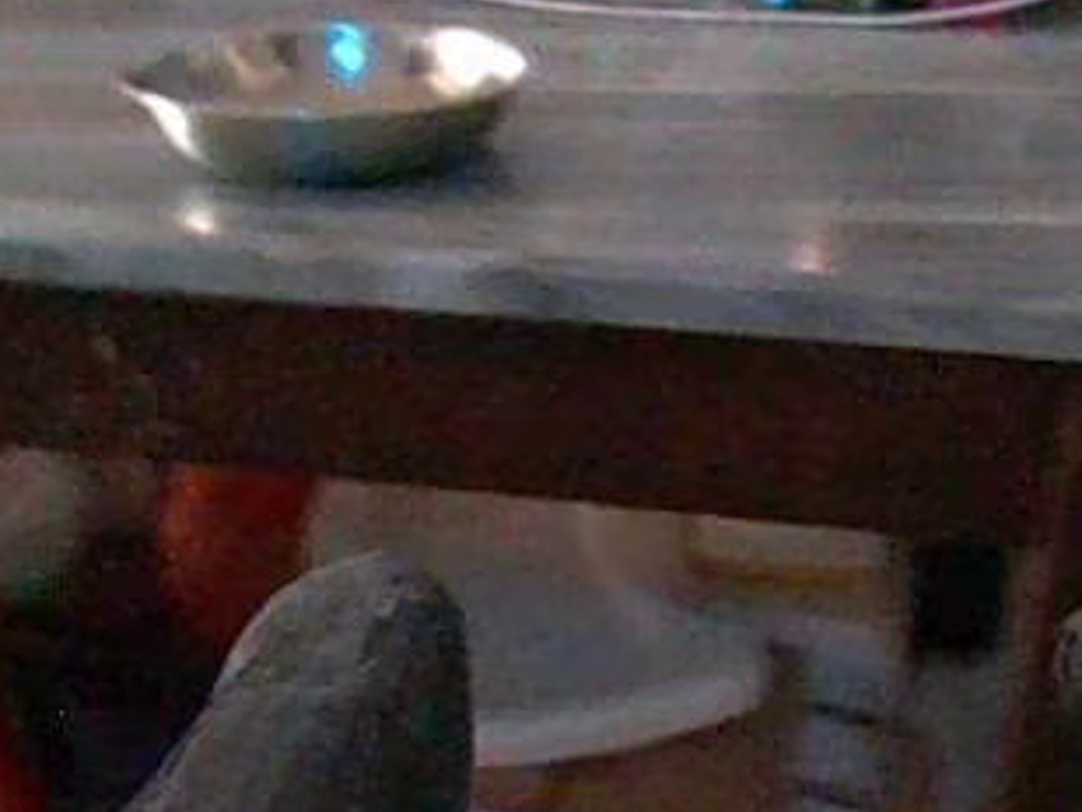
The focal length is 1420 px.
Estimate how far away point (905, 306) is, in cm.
38.1
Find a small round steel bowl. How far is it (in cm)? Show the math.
Location: (369, 117)
Edge pixels: (141, 103), (505, 103)
Apparent size = 505 − 141 = 364 px
Real size ≈ 11.0 cm
Depth = focal length × real size / apparent size = 1420 × 11.0 / 364 = 42.9 cm
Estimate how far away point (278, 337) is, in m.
0.427
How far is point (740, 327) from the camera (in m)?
0.391
